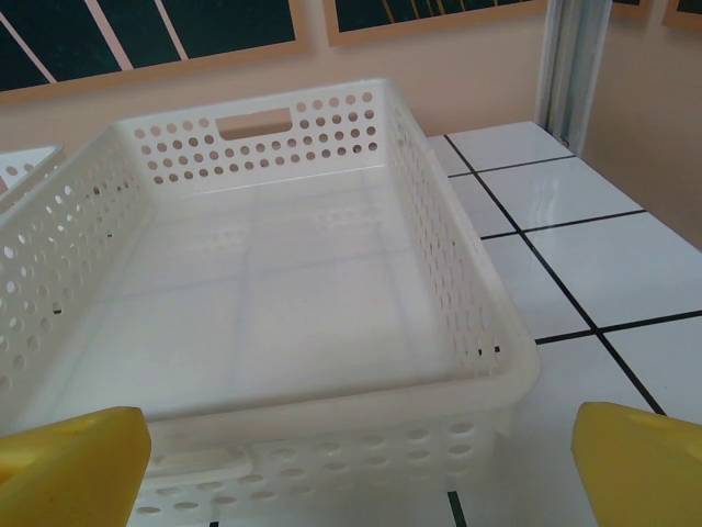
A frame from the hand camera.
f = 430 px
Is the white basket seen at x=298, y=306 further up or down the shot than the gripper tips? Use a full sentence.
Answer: The white basket seen at x=298, y=306 is further up in the shot.
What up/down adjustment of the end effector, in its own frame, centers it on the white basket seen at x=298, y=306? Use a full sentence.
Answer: In gripper coordinates, the vertical correction needed to align with the white basket seen at x=298, y=306 is 7.3 cm down.
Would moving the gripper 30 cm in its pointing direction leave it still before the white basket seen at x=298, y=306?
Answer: no
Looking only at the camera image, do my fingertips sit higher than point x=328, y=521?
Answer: Yes.
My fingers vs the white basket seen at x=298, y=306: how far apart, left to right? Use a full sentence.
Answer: The lateral shift required before the jaws line up with the white basket seen at x=298, y=306 is 3.6 cm left.
